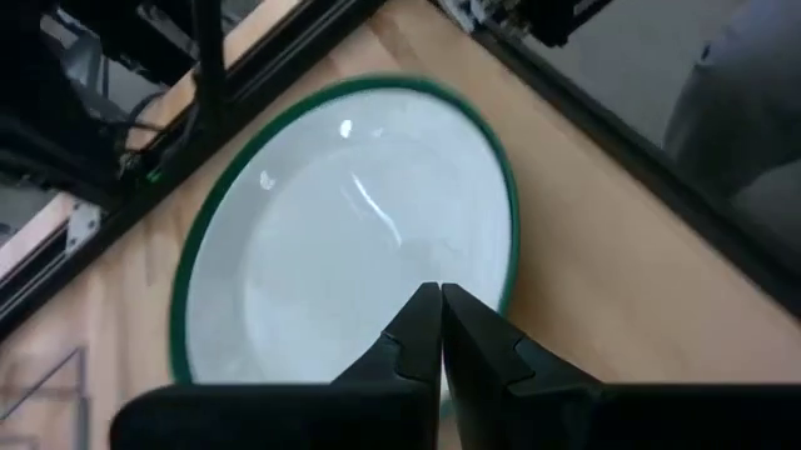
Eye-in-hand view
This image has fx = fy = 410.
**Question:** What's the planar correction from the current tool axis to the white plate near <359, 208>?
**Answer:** 4.0 centimeters to the left, 2.5 centimeters down

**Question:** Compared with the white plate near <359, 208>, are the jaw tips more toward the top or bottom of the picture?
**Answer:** bottom

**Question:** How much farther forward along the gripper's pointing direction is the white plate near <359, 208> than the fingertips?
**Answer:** 16.5 centimeters

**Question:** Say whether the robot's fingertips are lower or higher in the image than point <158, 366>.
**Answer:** higher

